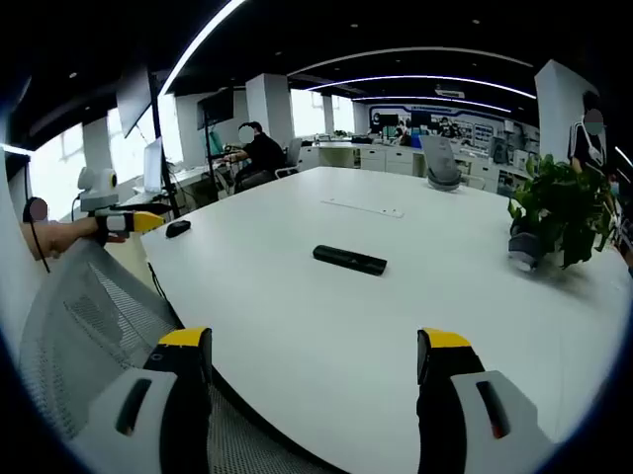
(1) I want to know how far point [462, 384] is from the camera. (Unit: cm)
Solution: 5.0
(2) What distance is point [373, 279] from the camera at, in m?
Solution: 0.357
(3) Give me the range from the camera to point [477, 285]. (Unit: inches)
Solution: 11.7
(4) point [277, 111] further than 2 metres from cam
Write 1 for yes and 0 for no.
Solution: 1
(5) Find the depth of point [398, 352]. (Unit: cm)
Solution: 22.6
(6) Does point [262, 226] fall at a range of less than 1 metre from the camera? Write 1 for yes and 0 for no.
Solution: 1
